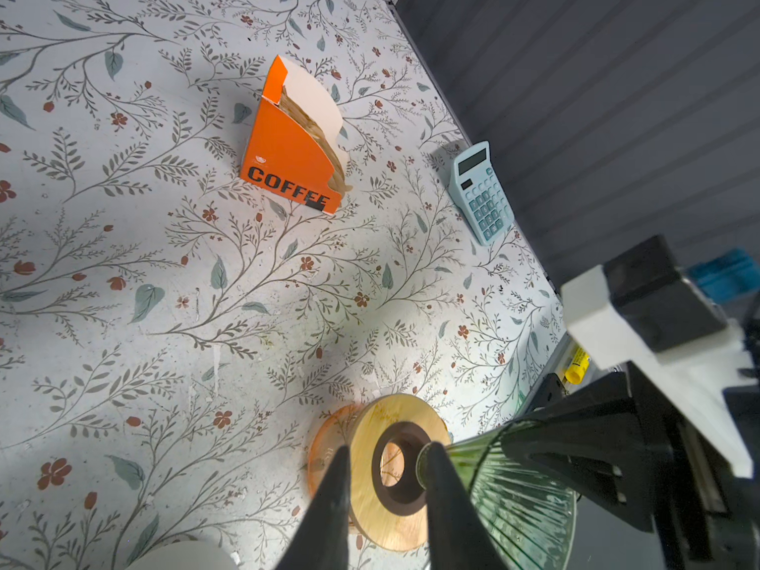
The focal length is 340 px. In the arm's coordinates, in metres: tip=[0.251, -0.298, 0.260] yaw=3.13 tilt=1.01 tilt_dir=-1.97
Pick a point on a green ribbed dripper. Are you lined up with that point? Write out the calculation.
Green ribbed dripper: pixel (525, 506)
Where the gripper would land if lowered straight down: (234, 450)
Gap right in the image ≈ 0.159 m
Gap up in the image ≈ -0.032 m
Image right, in the arm's axes = (cos(yaw), sin(yaw)) = (cos(3.13), sin(3.13)) = (-1.000, 0.012)
Image up, in the arm's axes = (-sin(yaw), cos(yaw)) = (-0.012, -1.000)
Move = gap right × image right + gap up × image up = 0.159 × (-1.000, 0.012) + (-0.032) × (-0.012, -1.000) = (-0.159, 0.034) m
Target = tip + move = (0.251, -0.298) + (-0.159, 0.034) = (0.092, -0.264) m
Length of the move = √((-0.159)² + 0.034²) = 0.163 m
Lined up (within 0.02 m)? 0.163 ≥ 0.02, so no
